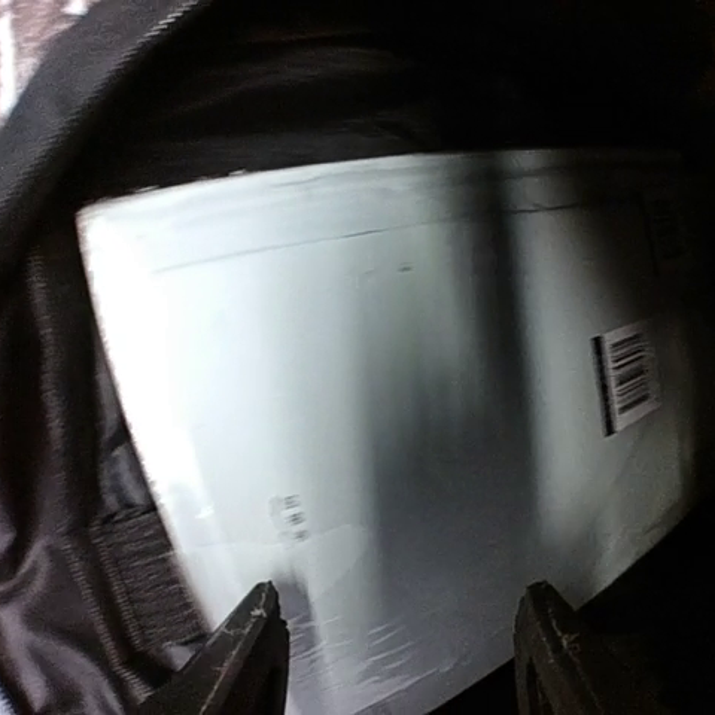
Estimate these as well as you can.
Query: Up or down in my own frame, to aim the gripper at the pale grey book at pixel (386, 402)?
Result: Up.
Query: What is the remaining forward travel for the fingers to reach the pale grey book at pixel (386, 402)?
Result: 0.037 m.
